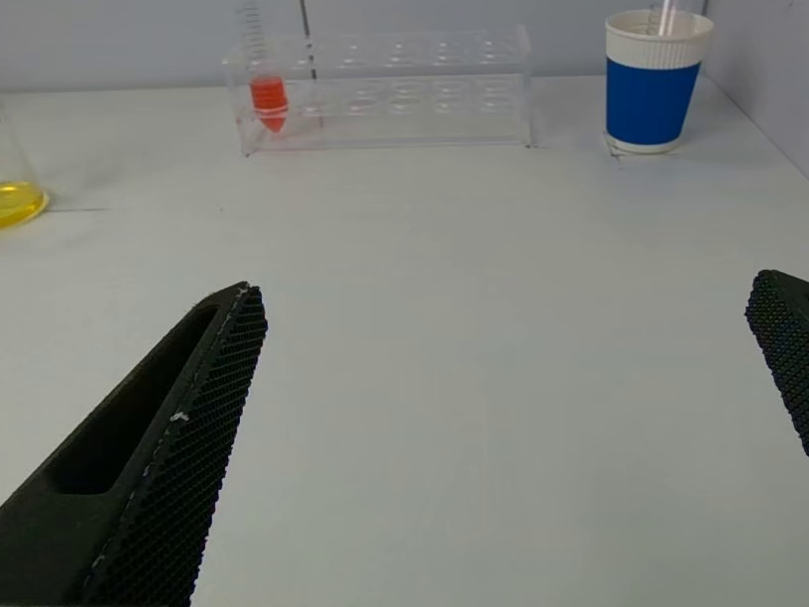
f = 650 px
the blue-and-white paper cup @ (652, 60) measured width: 6.3 centimeters
